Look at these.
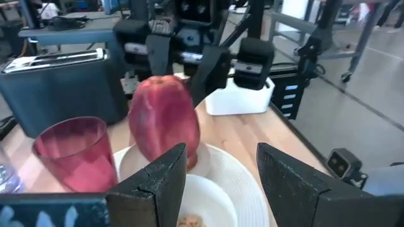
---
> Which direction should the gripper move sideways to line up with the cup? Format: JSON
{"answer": "left"}
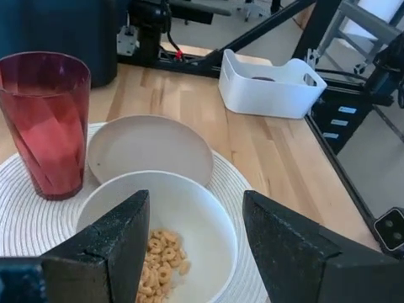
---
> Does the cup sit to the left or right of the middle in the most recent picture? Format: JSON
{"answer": "left"}
